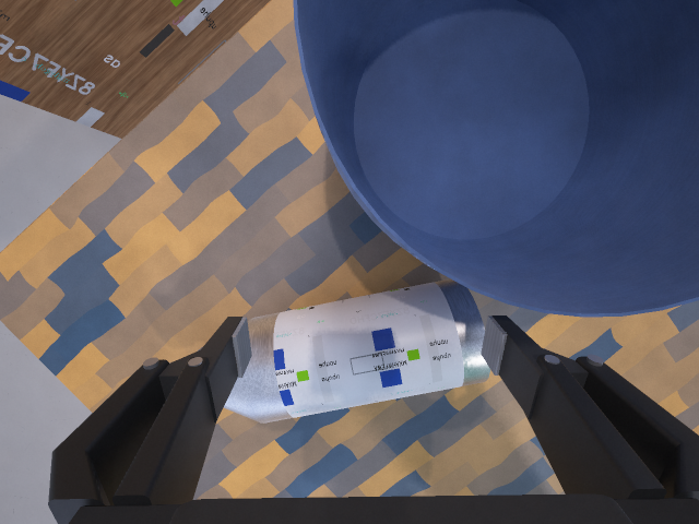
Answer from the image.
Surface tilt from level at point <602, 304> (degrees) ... 90
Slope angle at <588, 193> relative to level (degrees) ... 73
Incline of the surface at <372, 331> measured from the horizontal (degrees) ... 37
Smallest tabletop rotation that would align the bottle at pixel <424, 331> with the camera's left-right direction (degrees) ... 11
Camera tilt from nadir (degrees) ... 7
